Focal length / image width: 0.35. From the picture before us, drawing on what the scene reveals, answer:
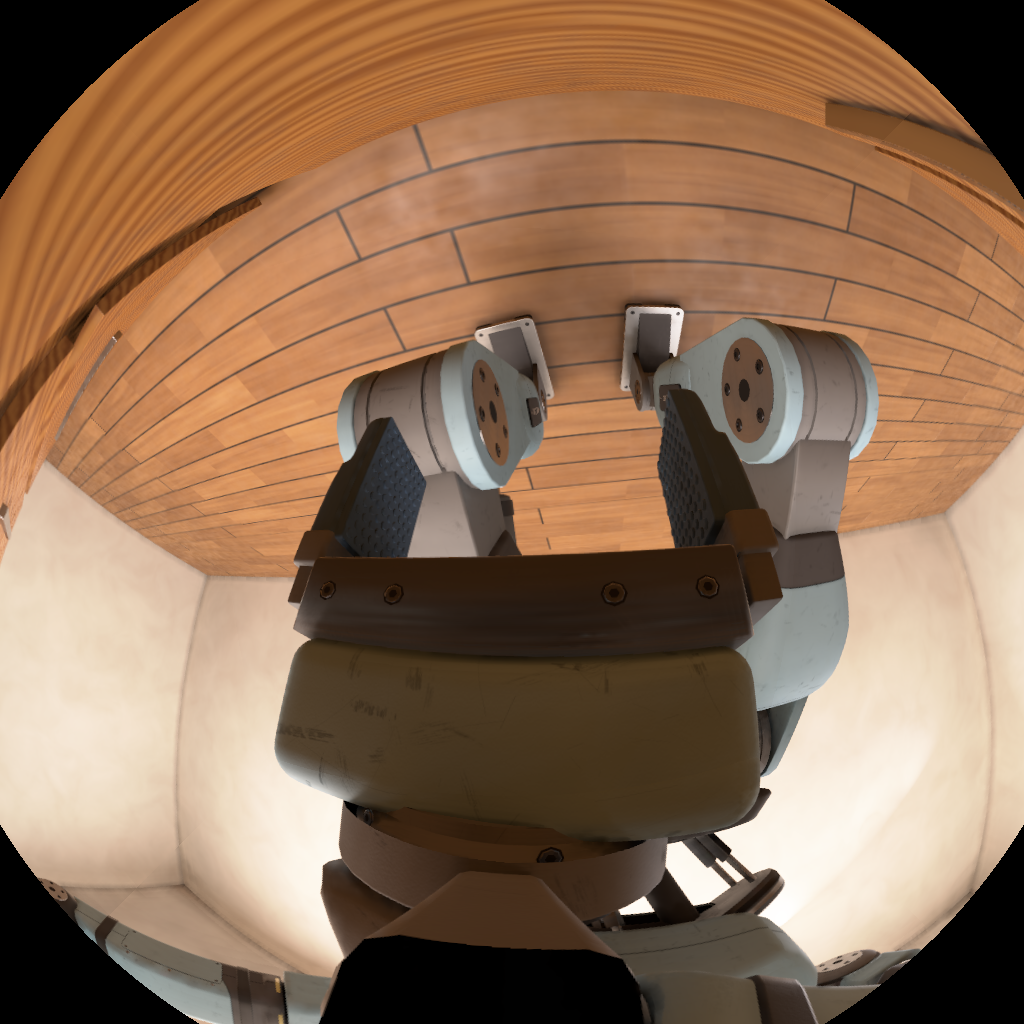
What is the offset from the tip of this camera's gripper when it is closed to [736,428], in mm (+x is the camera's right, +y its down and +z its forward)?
(199, -51, 154)

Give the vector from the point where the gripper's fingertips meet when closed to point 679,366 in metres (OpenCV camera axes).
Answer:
(0.207, -0.159, 0.273)

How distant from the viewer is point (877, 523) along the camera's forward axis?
1.366 metres

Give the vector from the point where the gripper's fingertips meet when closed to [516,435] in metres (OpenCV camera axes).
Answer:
(-0.002, -0.055, 0.251)

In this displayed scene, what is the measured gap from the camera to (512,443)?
357 millimetres

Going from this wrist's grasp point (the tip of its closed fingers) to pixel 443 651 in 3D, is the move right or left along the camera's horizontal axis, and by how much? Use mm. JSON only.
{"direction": "left", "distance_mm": 20}

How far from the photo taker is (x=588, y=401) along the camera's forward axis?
860 millimetres

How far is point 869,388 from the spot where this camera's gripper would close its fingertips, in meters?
0.303

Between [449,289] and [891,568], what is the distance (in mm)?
2541

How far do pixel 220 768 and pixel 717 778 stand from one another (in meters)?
3.020

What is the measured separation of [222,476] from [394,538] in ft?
4.991

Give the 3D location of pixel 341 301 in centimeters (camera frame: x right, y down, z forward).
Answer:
(-35.5, -43.9, 60.7)

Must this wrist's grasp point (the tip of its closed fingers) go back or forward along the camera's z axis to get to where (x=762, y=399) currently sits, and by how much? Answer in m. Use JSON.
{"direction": "forward", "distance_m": 0.101}

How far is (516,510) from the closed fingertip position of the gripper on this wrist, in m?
1.190

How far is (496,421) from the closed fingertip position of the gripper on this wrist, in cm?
18.5

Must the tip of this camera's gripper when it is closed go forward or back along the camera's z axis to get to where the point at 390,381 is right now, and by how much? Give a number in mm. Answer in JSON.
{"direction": "forward", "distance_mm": 134}

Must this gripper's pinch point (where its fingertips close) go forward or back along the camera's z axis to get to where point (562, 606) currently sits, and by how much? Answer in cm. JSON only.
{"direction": "back", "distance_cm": 6.6}

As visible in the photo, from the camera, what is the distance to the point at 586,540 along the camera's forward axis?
1.520 m

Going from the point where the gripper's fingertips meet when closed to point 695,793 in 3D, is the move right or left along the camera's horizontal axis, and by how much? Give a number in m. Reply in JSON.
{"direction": "right", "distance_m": 0.021}

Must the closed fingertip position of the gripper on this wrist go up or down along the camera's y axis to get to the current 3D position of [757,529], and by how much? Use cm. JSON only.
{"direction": "down", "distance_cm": 3.0}
